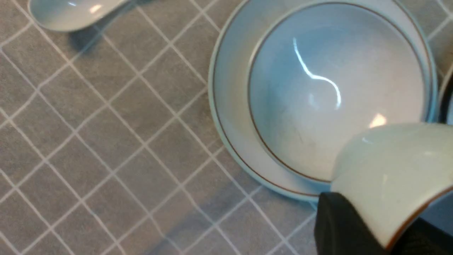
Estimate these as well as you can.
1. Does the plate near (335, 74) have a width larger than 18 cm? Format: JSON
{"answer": false}
